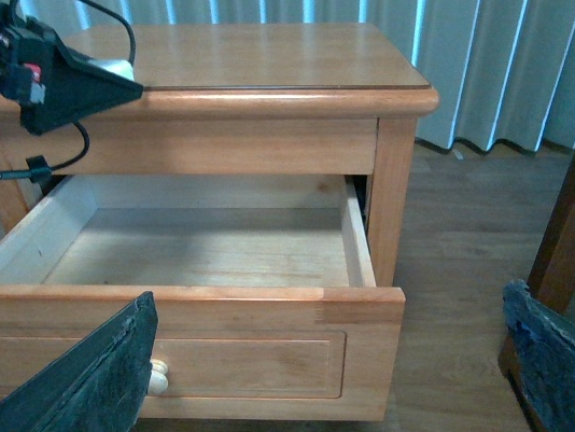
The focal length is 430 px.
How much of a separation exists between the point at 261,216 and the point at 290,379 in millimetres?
267

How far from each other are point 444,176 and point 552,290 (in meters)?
0.683

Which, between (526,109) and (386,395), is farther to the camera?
(526,109)

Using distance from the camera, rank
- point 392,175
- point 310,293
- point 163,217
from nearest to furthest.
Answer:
point 310,293 → point 392,175 → point 163,217

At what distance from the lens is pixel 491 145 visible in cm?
135.0

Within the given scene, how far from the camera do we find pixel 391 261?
49.5 cm

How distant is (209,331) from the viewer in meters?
0.313

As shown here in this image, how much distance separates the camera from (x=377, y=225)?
46.9 cm

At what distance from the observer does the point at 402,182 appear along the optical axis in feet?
1.440

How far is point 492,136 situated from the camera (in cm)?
132.6

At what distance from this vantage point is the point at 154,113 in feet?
1.302

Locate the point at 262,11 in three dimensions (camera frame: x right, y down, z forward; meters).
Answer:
(-0.072, -0.585, 1.207)

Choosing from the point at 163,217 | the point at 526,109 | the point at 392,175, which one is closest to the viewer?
the point at 392,175

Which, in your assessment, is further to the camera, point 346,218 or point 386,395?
point 346,218

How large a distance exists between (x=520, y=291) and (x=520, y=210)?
1121 millimetres

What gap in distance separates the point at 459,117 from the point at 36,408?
1442 mm

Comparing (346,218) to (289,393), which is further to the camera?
(346,218)

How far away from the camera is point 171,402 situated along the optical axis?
0.360 metres

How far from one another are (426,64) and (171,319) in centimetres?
118.6

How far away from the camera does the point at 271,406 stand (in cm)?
35.9

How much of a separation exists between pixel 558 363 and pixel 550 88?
139.1 centimetres

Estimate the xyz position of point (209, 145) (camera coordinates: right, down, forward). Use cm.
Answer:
(-7.7, -6.9, 42.3)

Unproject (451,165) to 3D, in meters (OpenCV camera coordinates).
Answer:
(0.500, -0.155, 1.297)
